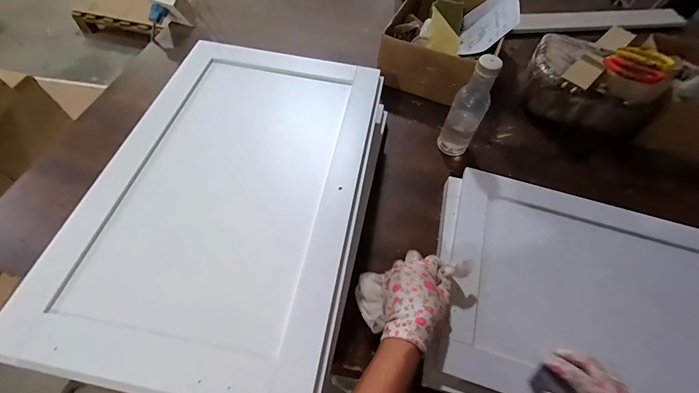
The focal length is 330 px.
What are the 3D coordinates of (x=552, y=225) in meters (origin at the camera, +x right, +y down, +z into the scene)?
(0.360, 0.052, 0.578)

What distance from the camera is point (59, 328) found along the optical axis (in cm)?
35.9

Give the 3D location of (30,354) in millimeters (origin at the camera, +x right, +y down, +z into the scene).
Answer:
(-335, 166, 343)

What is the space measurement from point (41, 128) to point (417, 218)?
54.14 inches

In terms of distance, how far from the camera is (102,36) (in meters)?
1.962

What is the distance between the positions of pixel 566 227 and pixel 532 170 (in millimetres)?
182

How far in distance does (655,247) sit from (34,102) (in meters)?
1.761

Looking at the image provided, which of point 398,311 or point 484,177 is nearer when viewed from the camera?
point 398,311

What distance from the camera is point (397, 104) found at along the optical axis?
0.765 metres

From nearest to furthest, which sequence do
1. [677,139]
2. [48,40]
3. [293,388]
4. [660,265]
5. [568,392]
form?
[293,388] → [568,392] → [660,265] → [677,139] → [48,40]

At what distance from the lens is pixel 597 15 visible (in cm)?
90.5

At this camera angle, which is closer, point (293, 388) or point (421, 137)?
point (293, 388)

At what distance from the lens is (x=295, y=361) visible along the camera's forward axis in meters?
0.362

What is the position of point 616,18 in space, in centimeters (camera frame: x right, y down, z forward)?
(72.9, -48.6, 89.1)

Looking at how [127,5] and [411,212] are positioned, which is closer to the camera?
[411,212]

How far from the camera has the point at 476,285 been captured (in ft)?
1.613

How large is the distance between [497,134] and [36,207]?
89.5 cm

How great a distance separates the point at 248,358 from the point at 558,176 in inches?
28.14

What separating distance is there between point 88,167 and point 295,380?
1.873ft

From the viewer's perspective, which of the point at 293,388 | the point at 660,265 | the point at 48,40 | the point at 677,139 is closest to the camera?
the point at 293,388

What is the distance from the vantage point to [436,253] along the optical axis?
1.844ft

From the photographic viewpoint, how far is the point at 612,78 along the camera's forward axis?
0.617 metres

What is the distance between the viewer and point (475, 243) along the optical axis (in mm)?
535
